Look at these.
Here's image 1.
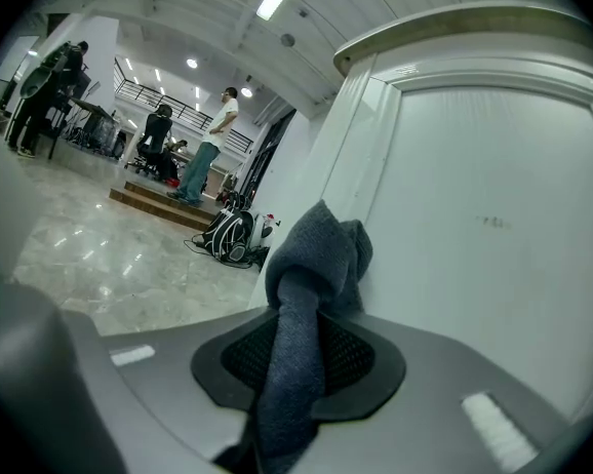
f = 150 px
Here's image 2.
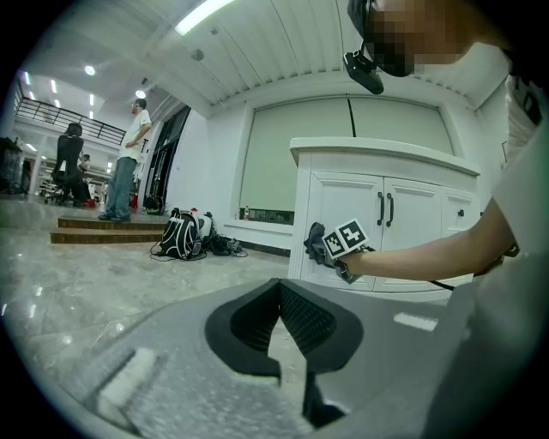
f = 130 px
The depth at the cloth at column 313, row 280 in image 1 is 3.7 in.
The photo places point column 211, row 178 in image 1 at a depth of 203.3 in.
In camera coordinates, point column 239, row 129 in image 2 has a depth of 76.7 in.
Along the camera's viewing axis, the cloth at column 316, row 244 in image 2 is 15.8 in out.
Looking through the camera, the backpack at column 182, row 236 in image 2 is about 36.2 in away.
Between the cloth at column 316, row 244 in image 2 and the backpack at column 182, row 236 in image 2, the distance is 41.1 in.
